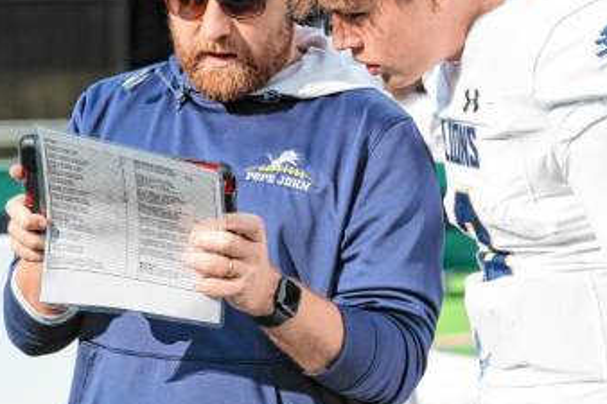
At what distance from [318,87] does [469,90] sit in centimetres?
37

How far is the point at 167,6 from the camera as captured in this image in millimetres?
5442

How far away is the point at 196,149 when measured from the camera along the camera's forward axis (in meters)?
5.31

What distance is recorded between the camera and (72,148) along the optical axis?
4.73 meters

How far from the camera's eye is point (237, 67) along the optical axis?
5.37m

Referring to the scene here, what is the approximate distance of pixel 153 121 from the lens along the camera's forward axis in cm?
541

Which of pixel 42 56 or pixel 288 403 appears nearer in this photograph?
pixel 288 403

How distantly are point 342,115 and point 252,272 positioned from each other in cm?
62

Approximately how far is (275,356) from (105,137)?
477mm

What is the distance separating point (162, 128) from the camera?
5380 millimetres

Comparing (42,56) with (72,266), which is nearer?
(72,266)

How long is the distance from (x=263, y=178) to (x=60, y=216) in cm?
44

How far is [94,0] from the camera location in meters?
33.1

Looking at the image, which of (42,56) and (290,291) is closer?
(290,291)

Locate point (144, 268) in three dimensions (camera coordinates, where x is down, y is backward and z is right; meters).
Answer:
(0.08, -4.87, -0.19)

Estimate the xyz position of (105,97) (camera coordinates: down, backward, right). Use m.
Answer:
(-0.14, -5.56, -0.27)

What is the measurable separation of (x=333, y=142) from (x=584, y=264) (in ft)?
1.58

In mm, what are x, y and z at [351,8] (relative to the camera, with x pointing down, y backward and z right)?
(-235, -4988, 58)

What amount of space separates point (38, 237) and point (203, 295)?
23 centimetres

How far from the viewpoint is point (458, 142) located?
5.13m

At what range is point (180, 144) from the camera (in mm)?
5325
